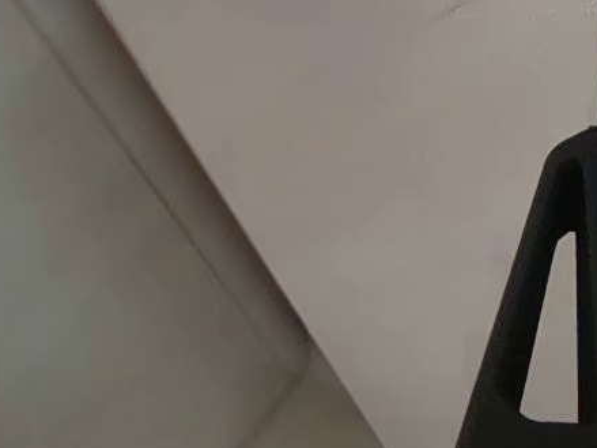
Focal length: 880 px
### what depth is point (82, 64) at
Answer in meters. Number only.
0.781

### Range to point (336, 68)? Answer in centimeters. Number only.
32.5

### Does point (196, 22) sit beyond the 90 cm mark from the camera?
Nope.

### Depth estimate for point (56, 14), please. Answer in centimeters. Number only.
74.2

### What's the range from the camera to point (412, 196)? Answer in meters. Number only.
0.367

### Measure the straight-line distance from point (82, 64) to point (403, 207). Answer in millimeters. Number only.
473

